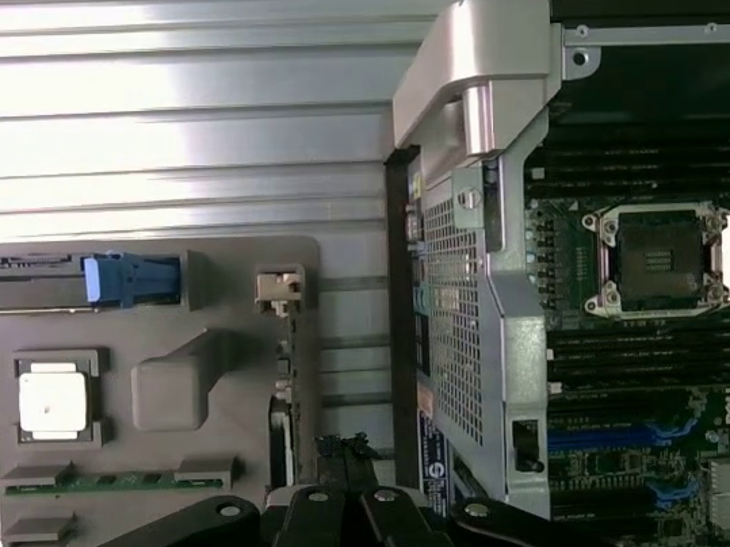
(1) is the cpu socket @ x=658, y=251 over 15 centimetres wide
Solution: no
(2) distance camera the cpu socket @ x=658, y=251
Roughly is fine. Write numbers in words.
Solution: thirty-five centimetres
